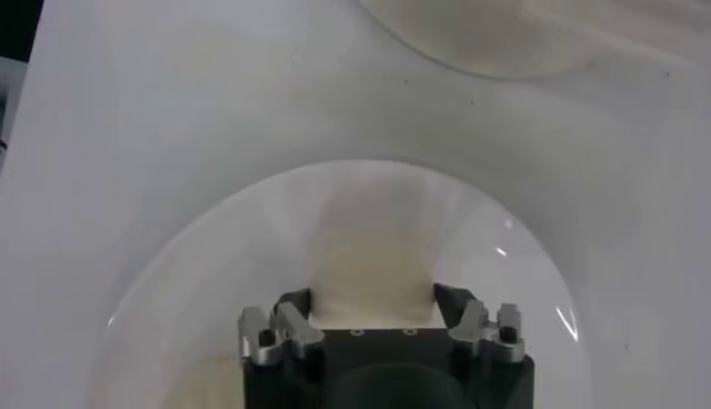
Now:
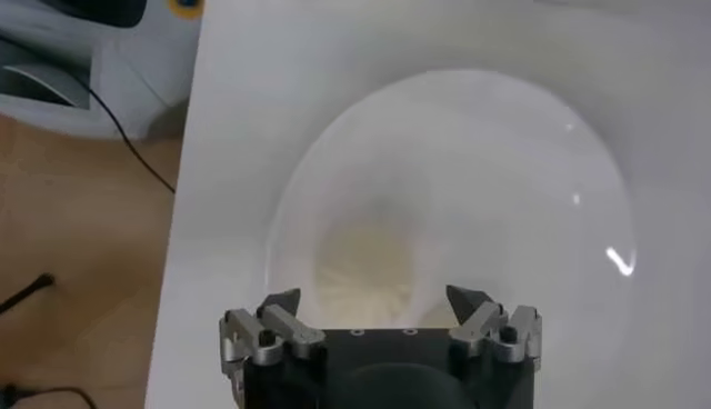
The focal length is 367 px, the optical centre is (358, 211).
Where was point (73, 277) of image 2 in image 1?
out of view
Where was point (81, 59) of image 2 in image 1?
out of view
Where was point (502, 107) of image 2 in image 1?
[419, 204]
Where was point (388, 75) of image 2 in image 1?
[277, 159]
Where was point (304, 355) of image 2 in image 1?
on the gripper
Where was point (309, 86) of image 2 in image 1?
[170, 172]
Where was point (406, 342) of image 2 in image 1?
on the gripper
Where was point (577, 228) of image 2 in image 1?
hidden
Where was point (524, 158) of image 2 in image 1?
[450, 264]
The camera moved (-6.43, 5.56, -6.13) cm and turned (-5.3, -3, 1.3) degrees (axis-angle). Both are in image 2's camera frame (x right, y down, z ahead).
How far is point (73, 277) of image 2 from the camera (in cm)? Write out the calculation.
Same point in image 1: out of view, so can't triangulate
Estimated depth ≈ 96.4 cm
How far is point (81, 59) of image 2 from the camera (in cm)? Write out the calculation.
Same point in image 1: out of view, so can't triangulate
Estimated depth ≈ 70.8 cm
